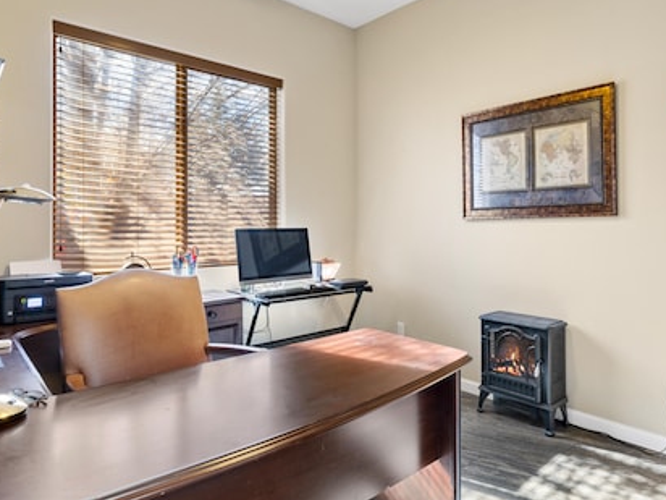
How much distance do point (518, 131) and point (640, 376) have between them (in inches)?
66.6

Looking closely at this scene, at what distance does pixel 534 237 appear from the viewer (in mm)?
2975

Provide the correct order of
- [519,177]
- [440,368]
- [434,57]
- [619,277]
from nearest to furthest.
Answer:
[440,368] → [619,277] → [519,177] → [434,57]

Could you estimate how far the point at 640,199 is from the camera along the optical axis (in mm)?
2417

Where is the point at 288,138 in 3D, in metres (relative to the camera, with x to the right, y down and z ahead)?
(-0.35, -0.95, 4.02)

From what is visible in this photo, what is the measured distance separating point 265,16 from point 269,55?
309 millimetres

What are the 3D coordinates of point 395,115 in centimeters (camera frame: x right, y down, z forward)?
(56, -118, 400)

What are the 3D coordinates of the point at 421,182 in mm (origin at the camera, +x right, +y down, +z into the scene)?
(740, -565, 3780)

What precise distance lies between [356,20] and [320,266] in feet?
7.47

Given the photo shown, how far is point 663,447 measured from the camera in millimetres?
2376

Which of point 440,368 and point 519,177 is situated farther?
point 519,177

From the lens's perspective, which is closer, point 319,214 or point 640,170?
point 640,170

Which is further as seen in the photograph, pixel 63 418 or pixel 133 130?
pixel 133 130

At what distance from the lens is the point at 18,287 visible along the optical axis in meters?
2.69

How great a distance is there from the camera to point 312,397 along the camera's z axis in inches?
51.1

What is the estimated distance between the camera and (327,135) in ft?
13.9

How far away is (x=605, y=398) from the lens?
2.64 m

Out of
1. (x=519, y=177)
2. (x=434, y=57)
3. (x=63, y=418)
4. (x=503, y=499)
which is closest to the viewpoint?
(x=63, y=418)

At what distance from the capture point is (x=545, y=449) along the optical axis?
2537 mm

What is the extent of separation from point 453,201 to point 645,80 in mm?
1538

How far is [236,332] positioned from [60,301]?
1.42m

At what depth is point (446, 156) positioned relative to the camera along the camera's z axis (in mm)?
3557

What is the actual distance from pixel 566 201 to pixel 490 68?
1.15m
